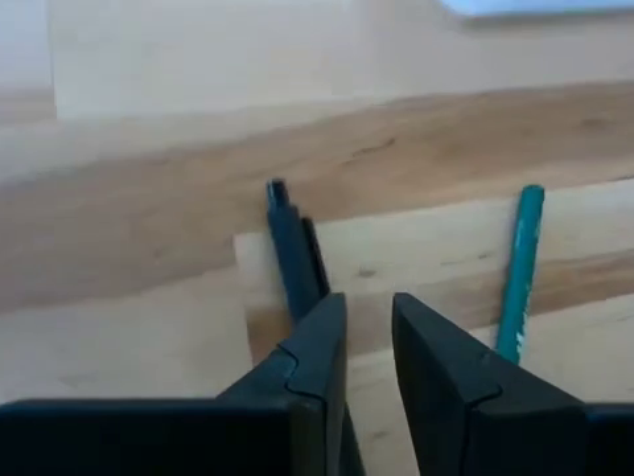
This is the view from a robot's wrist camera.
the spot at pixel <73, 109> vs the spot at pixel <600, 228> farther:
The spot at pixel <600, 228>
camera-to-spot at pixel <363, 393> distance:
131 mm
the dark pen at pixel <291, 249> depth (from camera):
133 mm
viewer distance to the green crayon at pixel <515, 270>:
144 mm
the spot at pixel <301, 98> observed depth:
148 mm
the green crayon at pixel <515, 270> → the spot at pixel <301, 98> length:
95 mm
